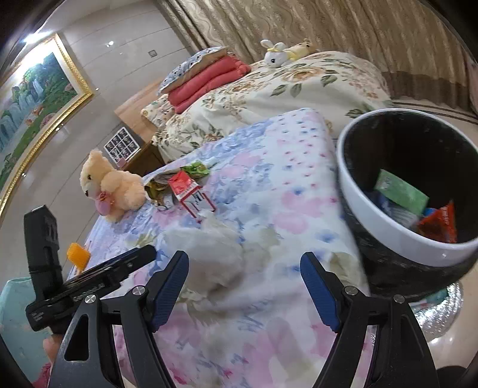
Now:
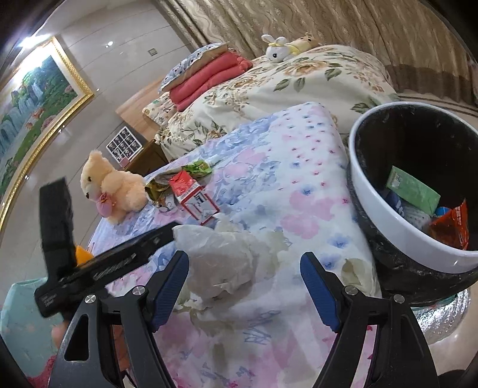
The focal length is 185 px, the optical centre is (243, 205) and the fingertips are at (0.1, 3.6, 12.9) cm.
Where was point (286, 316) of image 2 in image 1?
[277, 305]
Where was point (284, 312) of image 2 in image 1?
[275, 302]
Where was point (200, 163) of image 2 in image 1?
[197, 164]
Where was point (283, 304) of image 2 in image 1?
[274, 294]
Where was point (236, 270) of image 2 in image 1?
[230, 264]
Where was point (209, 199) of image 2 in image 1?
[206, 198]
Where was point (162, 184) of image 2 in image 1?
[161, 183]
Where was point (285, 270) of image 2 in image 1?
[276, 263]
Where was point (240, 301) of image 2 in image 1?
[233, 292]
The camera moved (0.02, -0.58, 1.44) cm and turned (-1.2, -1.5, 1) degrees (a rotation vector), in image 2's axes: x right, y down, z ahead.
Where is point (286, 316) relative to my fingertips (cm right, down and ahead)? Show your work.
Same point in image 1: (277, 305)
Lens distortion: too large to triangulate
Estimated depth ≈ 11.6 cm
Right of the camera ≈ 3.2 cm
Down from the camera ≈ 8.3 cm
From the fingertips = (right, down, depth) − fingertips = (3.2, 8.3, 11.6) − (0.1, 3.6, 12.9) = (3.1, 4.7, -1.3) cm
Between the fingers? no
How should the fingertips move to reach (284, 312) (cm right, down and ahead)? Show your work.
Same point in image 1: (275, 302)
Lens distortion: too large to triangulate
Estimated depth ≈ 11.9 cm
Right of the camera ≈ 3.1 cm
Down from the camera ≈ 8.1 cm
From the fingertips = (right, down, depth) − fingertips = (3.1, 8.1, 11.9) − (0.1, 3.6, 12.9) = (3.0, 4.5, -1.0) cm
Between the fingers? no
